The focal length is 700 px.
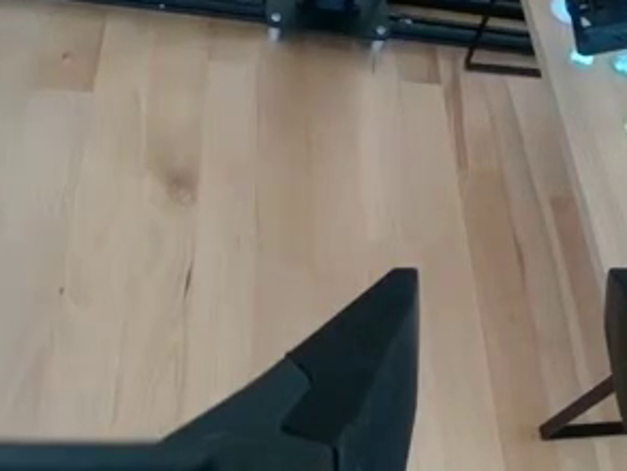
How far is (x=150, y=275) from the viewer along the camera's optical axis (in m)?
0.566

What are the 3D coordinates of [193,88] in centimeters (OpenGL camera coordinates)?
(-10.8, 13.7, -66.0)

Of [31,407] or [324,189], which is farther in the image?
[324,189]

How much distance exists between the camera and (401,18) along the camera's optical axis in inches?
28.68

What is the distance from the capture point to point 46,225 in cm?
57.5

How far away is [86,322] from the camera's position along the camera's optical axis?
54.2 centimetres

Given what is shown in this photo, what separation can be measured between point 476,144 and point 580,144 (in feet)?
0.594

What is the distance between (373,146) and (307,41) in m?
0.141

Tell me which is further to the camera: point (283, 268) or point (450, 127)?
point (450, 127)

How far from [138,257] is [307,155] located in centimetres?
17.3

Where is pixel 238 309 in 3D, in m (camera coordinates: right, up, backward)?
(-0.055, -0.057, -0.561)

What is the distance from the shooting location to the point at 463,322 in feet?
1.908

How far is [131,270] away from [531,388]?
1.097 feet

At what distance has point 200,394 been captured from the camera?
526mm

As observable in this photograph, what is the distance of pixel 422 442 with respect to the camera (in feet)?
1.733

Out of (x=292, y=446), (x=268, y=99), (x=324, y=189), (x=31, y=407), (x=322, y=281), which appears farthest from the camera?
(x=268, y=99)

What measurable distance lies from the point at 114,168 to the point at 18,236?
0.296 ft

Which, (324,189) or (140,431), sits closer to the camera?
(140,431)

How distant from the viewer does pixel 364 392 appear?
7.1 cm

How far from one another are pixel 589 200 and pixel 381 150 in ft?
0.759

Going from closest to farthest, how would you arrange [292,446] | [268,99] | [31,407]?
[292,446] → [31,407] → [268,99]

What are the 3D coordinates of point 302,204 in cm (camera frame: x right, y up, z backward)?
(-0.7, 2.8, -61.7)

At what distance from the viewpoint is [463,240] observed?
24.45 inches
